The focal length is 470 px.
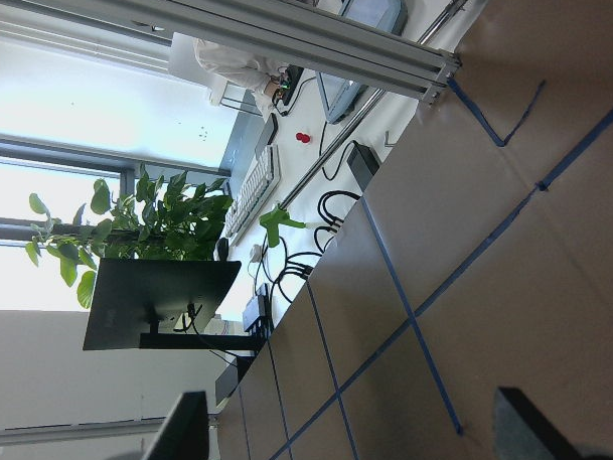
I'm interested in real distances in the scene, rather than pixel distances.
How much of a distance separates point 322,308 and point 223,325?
772mm

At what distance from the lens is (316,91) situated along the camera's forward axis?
1149mm

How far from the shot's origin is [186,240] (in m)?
3.009

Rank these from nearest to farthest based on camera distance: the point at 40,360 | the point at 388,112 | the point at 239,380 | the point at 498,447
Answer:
the point at 498,447 < the point at 388,112 < the point at 239,380 < the point at 40,360

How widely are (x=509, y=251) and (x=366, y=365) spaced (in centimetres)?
32.2

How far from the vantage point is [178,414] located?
13.0 cm

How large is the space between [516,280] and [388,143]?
0.427 metres

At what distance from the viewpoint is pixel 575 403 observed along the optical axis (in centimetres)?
42.3

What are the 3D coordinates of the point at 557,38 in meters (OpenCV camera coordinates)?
(0.259, -0.198, 0.473)

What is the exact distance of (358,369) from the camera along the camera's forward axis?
750mm

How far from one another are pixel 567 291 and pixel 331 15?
0.383m

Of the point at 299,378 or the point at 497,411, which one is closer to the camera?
the point at 497,411

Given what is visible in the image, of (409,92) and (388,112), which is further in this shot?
(388,112)

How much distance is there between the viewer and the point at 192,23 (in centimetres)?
48.2

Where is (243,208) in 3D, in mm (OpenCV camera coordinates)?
(-204, -68, 1502)

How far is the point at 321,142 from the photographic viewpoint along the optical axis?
1.087 meters

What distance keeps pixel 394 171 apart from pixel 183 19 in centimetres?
36.8

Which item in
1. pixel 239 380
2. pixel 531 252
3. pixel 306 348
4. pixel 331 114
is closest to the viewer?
pixel 531 252

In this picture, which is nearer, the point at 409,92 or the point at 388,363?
the point at 409,92

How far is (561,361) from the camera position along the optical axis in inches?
17.27

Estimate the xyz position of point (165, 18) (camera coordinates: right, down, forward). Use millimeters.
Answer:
(-143, -214, 473)

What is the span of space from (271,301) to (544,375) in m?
0.858

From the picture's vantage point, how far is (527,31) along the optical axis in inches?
19.95
